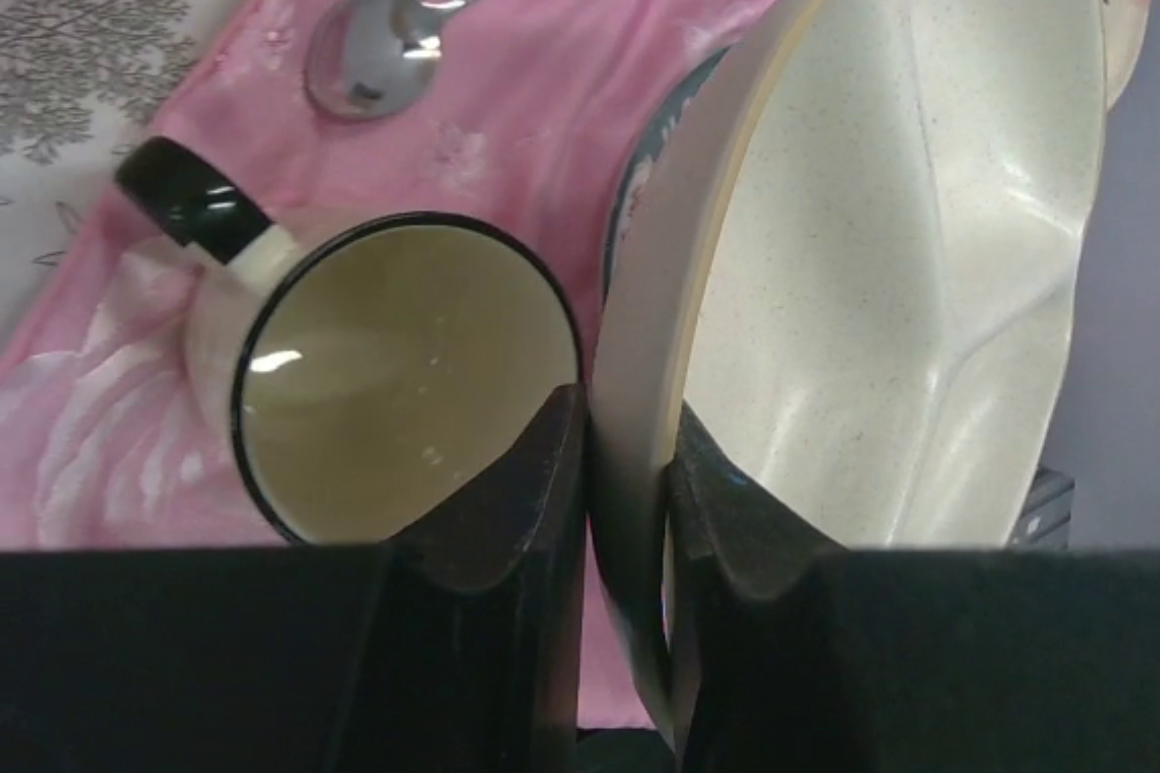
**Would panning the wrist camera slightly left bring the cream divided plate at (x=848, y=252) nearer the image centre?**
No

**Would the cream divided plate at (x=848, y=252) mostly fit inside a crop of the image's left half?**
No

